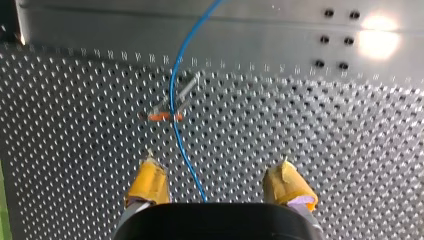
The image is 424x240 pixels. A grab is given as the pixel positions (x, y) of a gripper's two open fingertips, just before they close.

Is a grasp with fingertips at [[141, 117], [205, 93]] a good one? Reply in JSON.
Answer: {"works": true}

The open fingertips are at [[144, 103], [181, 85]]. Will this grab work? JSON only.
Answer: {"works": true}

